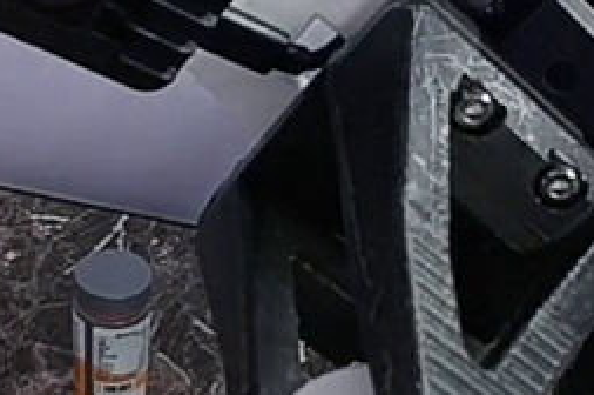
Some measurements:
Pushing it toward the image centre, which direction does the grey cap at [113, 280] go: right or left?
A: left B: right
B: right
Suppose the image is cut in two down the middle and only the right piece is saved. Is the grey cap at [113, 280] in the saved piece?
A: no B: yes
A: no
